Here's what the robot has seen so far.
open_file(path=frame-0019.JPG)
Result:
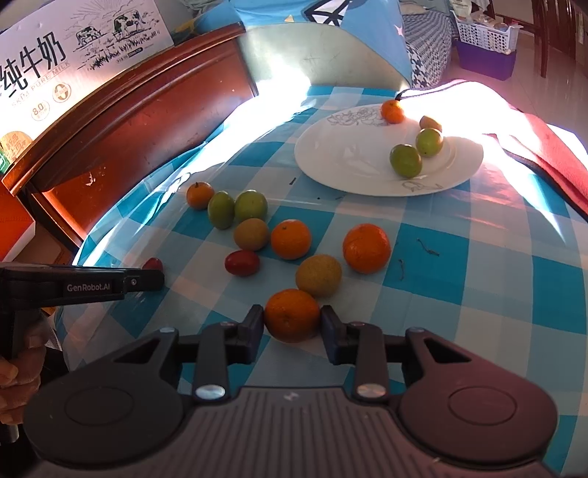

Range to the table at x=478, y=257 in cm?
16.2 cm.
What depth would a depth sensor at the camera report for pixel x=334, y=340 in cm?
9.7 cm.
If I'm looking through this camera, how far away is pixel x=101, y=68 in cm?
27.5 cm.
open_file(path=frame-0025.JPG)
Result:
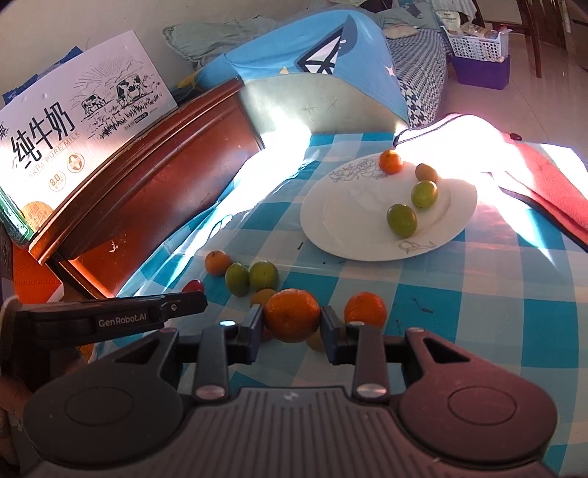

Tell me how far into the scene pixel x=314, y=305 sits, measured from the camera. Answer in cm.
13.7 cm.
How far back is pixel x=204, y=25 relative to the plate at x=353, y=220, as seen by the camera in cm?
37.0 cm.
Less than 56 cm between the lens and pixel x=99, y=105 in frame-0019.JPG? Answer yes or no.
Yes.
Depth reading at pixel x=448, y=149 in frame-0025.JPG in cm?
30.4 cm.
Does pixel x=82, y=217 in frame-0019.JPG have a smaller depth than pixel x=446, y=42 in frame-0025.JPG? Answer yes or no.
Yes.
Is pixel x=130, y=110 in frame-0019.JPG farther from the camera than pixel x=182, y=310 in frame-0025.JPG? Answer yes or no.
Yes.
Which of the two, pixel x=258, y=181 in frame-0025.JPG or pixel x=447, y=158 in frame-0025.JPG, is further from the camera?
Pixel x=258, y=181 in frame-0025.JPG.
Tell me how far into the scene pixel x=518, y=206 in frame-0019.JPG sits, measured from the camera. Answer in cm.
17.5 cm.
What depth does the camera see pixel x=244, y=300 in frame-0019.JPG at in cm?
19.8 cm.
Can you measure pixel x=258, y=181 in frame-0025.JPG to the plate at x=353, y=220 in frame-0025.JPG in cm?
23.7 cm.
